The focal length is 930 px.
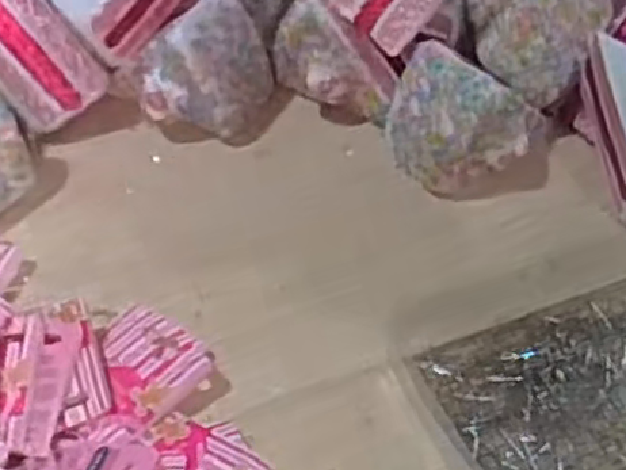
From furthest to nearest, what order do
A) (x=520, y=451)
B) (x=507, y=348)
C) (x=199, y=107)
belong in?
(x=199, y=107)
(x=507, y=348)
(x=520, y=451)

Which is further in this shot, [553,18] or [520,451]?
[553,18]

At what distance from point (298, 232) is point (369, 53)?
0.370 feet

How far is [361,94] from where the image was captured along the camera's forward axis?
54.2 centimetres

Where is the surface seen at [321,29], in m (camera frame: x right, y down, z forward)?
(0.006, -0.112, 0.530)

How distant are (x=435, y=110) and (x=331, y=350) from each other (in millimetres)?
141

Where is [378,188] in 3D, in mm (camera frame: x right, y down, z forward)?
(37, -25, 526)

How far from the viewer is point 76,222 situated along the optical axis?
50.6 centimetres

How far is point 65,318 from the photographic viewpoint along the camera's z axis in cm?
43.3

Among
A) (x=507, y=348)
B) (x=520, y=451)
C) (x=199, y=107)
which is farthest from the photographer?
(x=199, y=107)

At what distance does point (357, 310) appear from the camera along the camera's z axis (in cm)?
46.0

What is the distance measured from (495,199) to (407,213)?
4.9 cm

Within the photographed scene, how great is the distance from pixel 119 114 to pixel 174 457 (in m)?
0.244

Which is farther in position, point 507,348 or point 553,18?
point 553,18

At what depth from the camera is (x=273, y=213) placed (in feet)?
1.665

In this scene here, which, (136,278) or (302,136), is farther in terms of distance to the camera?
(302,136)

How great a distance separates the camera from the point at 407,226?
50.3cm

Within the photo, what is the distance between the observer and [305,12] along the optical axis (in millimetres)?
527

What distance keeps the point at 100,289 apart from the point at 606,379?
0.251m

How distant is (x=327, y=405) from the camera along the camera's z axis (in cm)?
42.3

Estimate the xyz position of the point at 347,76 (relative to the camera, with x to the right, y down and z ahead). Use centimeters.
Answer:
(2.0, -8.8, 53.9)

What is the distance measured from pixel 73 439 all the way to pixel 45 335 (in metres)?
0.051

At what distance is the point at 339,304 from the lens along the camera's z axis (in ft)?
1.518
